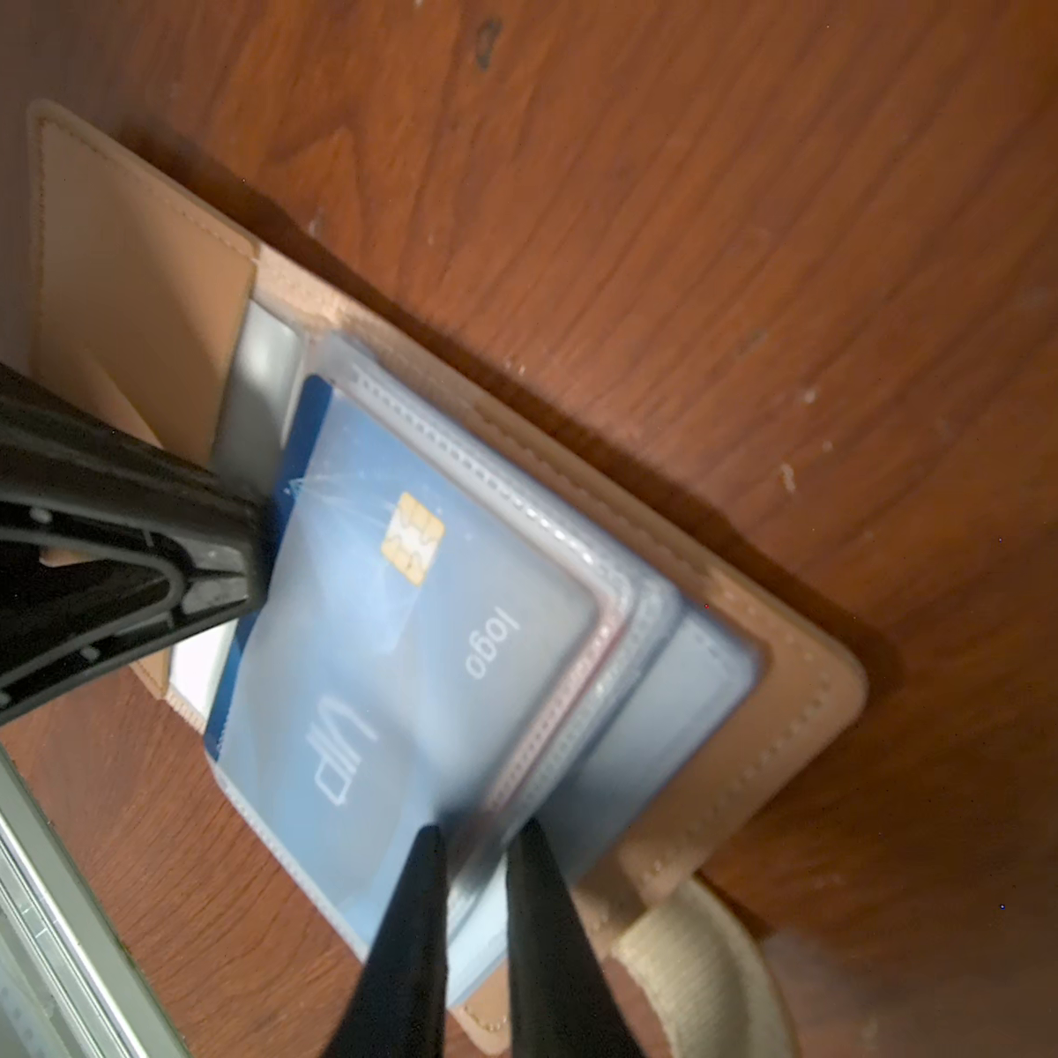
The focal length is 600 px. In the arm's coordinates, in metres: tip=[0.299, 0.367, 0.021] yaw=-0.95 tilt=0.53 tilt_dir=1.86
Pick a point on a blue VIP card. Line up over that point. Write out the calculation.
Blue VIP card: pixel (414, 637)
Where the gripper would land: (479, 846)
Offset right in the image ≈ -0.013 m
Offset up in the image ≈ 0.030 m
Image right, in the arm's axes = (cos(yaw), sin(yaw)) = (cos(-0.95), sin(-0.95)) = (0.582, -0.813)
Image up, in the arm's axes = (-sin(yaw), cos(yaw)) = (0.813, 0.582)
Move = offset right × image right + offset up × image up = -0.013 × (0.582, -0.813) + 0.030 × (0.813, 0.582) = (0.017, 0.028) m
Goal = tip + move = (0.299, 0.367) + (0.017, 0.028) = (0.316, 0.395) m
Length of the move = √(0.017² + 0.028²) = 0.033 m
Lined up to begin with (within 0.02 m)? 0.033 ≥ 0.02, so no
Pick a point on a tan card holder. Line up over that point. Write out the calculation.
Tan card holder: pixel (150, 273)
Where the gripper would land: (479, 846)
Offset right in the image ≈ -0.073 m
Offset up in the image ≈ 0.083 m
Image right, in the arm's axes = (cos(yaw), sin(yaw)) = (cos(-0.95), sin(-0.95)) = (0.582, -0.813)
Image up, in the arm's axes = (-sin(yaw), cos(yaw)) = (0.813, 0.582)
Move = offset right × image right + offset up × image up = -0.073 × (0.582, -0.813) + 0.083 × (0.813, 0.582) = (0.025, 0.108) m
Goal = tip + move = (0.299, 0.367) + (0.025, 0.108) = (0.324, 0.475) m
Length of the move = √(0.025² + 0.108²) = 0.111 m
Lined up to begin with (within 0.02 m)? 0.111 ≥ 0.02, so no
